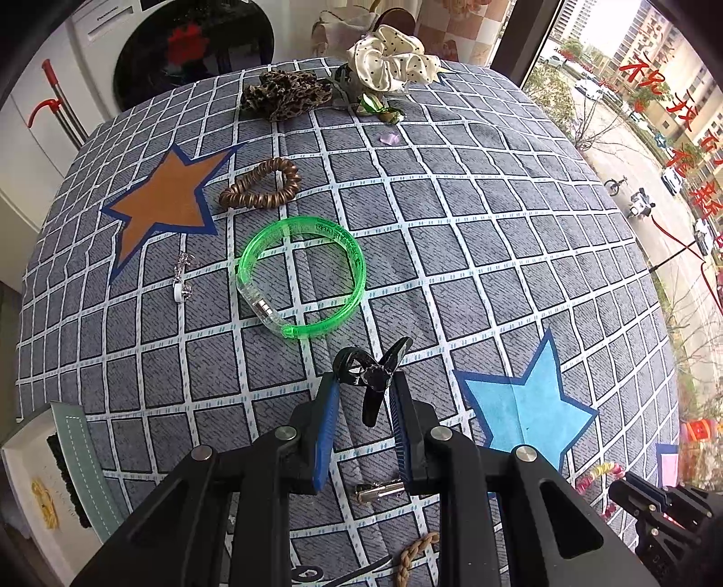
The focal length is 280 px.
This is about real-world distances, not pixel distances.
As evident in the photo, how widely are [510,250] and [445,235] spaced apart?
0.177 ft

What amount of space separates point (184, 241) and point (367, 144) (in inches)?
6.72

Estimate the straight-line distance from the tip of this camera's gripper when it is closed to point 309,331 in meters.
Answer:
0.039

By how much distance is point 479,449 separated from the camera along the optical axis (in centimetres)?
6.5

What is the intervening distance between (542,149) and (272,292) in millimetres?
335

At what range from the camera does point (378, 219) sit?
0.615ft

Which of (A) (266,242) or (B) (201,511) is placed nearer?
(B) (201,511)

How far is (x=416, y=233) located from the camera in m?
0.185

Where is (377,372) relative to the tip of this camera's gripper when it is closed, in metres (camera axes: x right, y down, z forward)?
(0.006, -0.006, -0.008)

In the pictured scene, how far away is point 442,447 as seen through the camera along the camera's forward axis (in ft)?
0.223

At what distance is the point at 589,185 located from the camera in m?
0.239

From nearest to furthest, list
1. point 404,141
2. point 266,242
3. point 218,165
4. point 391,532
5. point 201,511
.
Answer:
point 201,511
point 391,532
point 266,242
point 218,165
point 404,141

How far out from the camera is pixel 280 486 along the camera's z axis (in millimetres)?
55

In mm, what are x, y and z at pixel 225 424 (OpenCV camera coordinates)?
(-80, 66, 136)

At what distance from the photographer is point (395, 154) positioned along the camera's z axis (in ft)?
0.694

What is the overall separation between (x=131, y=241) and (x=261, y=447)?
216mm

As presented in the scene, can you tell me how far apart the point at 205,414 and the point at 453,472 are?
0.141 metres

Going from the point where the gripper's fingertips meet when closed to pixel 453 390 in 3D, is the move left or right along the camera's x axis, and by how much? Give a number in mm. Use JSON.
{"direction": "right", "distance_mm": 53}

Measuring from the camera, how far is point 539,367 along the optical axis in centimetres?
16.3

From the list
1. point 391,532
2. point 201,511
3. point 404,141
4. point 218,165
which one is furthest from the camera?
point 404,141

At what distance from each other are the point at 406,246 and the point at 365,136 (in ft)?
0.411

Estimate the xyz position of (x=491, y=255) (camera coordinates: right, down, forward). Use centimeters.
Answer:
(9.3, -3.9, 18.7)

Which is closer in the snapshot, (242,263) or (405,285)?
(242,263)

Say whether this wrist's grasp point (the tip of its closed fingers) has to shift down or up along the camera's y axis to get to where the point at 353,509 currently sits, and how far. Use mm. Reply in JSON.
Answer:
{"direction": "down", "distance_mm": 78}

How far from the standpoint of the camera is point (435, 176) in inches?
8.07

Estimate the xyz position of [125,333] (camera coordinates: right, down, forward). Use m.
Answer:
(-0.171, 0.018, 0.144)

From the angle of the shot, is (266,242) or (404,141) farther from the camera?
(404,141)
